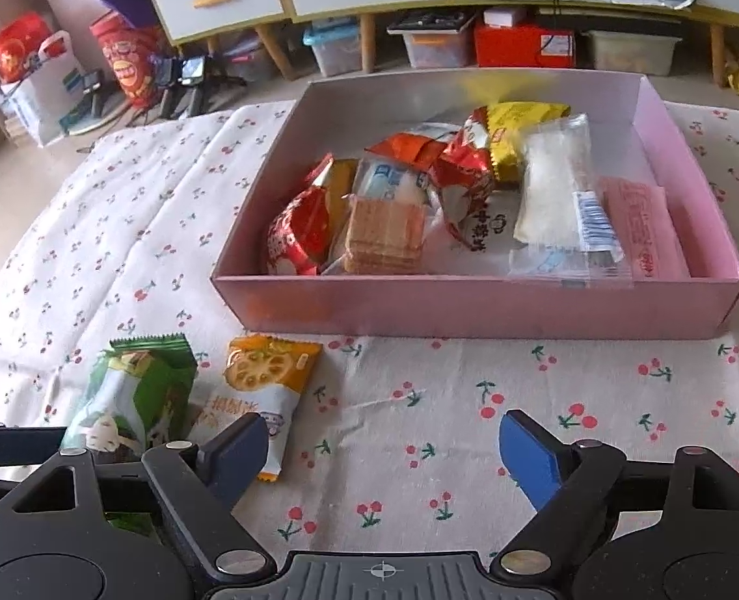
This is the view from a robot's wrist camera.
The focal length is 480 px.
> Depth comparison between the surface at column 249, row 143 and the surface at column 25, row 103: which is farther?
The surface at column 25, row 103.
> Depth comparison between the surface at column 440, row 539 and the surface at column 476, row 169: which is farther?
The surface at column 476, row 169.
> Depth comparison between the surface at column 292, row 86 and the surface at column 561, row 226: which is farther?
The surface at column 292, row 86.
